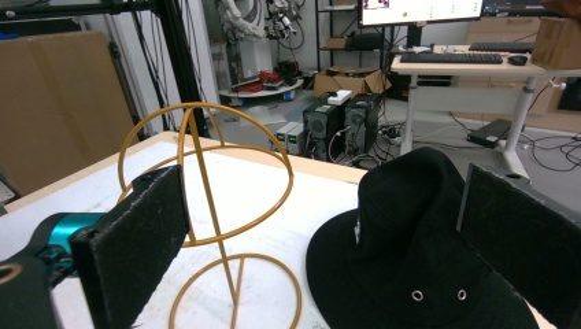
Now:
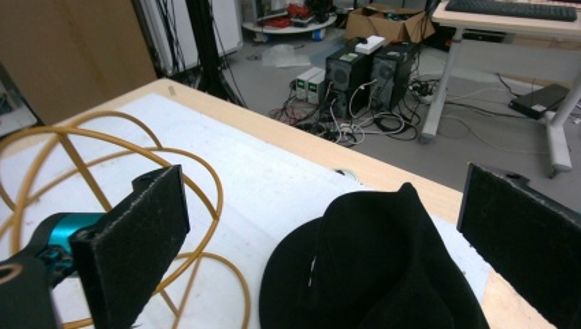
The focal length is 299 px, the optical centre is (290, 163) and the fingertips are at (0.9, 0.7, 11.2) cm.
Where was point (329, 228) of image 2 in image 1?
[368, 188]
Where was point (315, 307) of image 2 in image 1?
[367, 252]
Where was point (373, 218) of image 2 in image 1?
[404, 173]
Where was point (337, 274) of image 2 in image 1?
[385, 214]
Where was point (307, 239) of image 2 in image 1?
[343, 219]
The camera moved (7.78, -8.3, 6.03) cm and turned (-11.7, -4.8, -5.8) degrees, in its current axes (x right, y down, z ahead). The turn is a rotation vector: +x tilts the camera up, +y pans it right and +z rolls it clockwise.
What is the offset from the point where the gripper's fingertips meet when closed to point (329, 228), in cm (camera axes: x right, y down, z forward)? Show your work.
Match in image 1: (368, 188)
Lens distortion: small
Corrected for the turn = (368, 188) rotated by (11.7, 4.8, 5.8) degrees = (396, 136)
Parallax in y = 136 - 228 = -92 px
Pixels from centre = 136 - 163 = -27 px
Depth = (focal length · move down - pixels from centre · move ahead) / parallax = (299 · (-8.3) - (-27) · 6.03) / (-92) = (-2481.7 - (-162.81)) / (-92) = -2318.89 / (-92) = 25.2 cm
Right of the camera = (x - centre x) · depth / focal length = (329 - 290) · 25.2 / 299 = 3.3 cm
Down from the camera = (y - centre y) · depth / focal length = (228 - 163) · 25.2 / 299 = 5.5 cm
From the fingertips = (right, down, depth) - fingertips = (3.3, 5.5, 25.2) - (0.9, 0.7, 11.2) = (2.4, 4.8, 14.0) cm
If I closed now, would that point be between the fingertips? no
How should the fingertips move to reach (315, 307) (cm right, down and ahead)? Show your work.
Match in image 1: (367, 252)
Lens distortion: small
Corrected for the turn = (367, 252) rotated by (11.7, 4.8, 5.8) degrees = (384, 198)
Parallax in y = 198 - 307 = -109 px
Pixels from centre = 198 - 163 = 35 px
Depth = (focal length · move down - pixels from centre · move ahead) / parallax = (299 · (-8.3) - 35 · 6.03) / (-109) = (-2481.7 - 211.05) / (-109) = -2692.75 / (-109) = 24.7 cm
Right of the camera = (x - centre x) · depth / focal length = (315 - 290) · 24.7 / 299 = 2.1 cm
Down from the camera = (y - centre y) · depth / focal length = (307 - 163) · 24.7 / 299 = 11.9 cm
From the fingertips = (right, down, depth) - fingertips = (2.1, 11.9, 24.7) - (0.9, 0.7, 11.2) = (1.2, 11.2, 13.5) cm
If I closed now, would that point be between the fingertips? no
